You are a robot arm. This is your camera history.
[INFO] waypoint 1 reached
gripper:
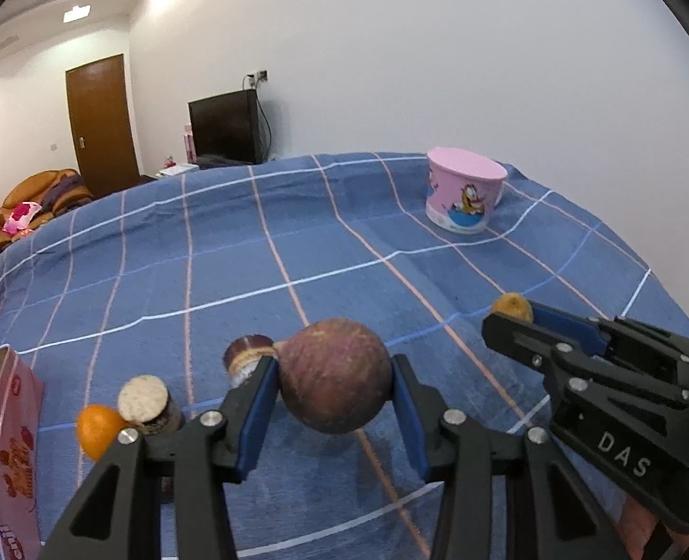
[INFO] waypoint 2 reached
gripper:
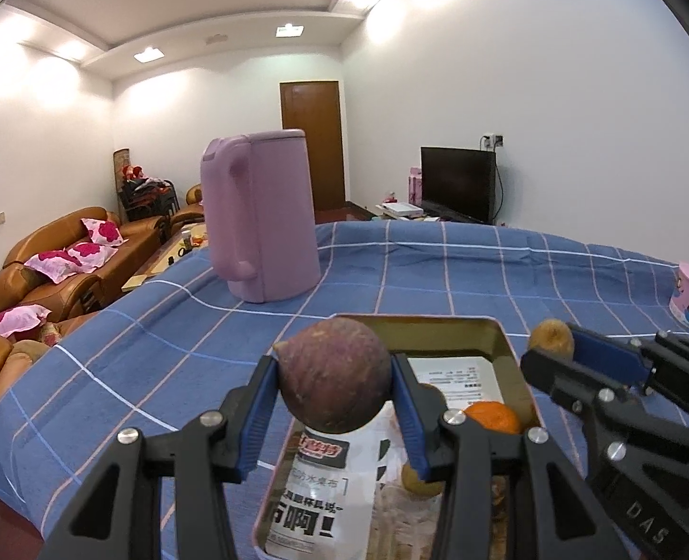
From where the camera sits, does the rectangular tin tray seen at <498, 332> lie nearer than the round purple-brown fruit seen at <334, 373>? No.
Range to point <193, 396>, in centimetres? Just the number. 21.2
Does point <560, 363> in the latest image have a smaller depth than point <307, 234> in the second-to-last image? Yes.
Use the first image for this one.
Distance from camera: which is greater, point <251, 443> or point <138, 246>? point <138, 246>
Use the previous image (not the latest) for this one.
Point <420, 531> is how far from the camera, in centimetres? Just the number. 9.4
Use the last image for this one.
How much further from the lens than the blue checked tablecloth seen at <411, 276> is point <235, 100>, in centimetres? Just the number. 297.0
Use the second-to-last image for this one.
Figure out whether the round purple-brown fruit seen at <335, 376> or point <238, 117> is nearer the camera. round purple-brown fruit seen at <335, 376>
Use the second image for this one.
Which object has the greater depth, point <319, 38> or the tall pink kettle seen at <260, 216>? point <319, 38>
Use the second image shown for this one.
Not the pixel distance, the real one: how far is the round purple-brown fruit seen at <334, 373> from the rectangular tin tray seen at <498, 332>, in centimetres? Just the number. 18.0
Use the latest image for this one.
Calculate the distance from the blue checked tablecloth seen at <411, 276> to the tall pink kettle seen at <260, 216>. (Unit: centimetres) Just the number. 21.9
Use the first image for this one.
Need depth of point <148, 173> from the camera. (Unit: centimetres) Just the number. 320.1
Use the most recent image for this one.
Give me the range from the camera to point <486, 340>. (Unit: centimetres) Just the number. 23.3
